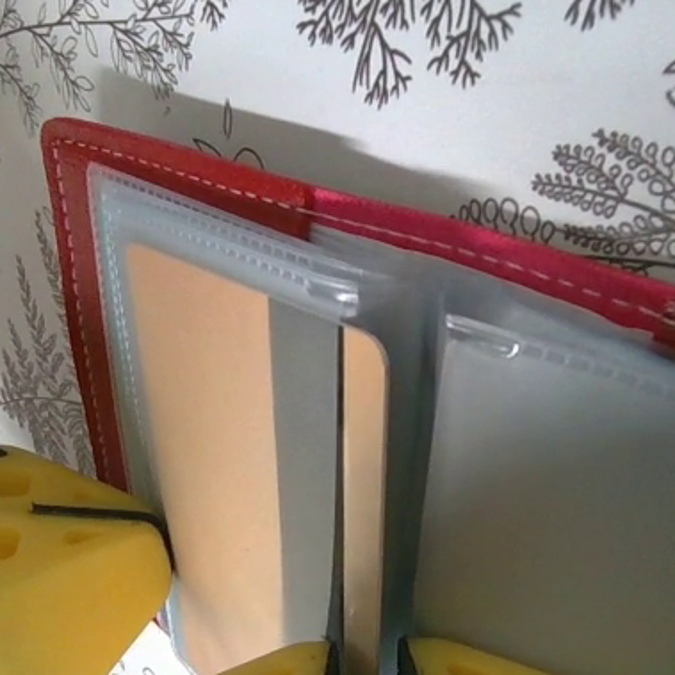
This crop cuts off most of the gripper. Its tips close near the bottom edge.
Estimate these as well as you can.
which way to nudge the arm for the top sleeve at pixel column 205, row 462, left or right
left
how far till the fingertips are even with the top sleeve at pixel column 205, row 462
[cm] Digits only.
2.3
